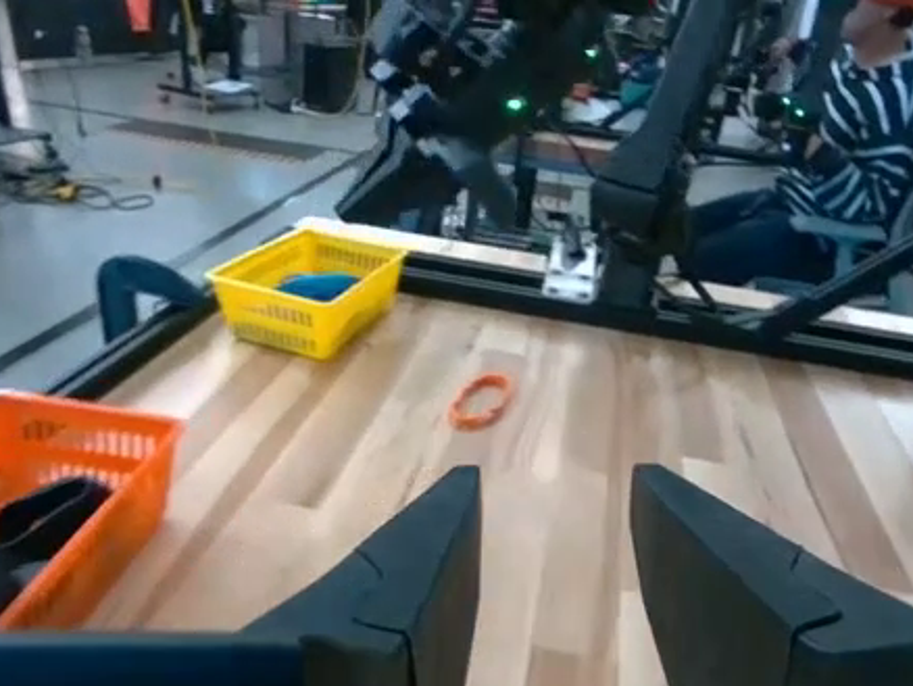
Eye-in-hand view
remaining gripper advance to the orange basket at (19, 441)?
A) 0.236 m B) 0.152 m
A
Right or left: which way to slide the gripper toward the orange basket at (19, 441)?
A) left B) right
A
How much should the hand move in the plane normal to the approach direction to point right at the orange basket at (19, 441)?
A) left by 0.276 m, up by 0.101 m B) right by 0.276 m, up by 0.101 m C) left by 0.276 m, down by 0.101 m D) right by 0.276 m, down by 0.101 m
C
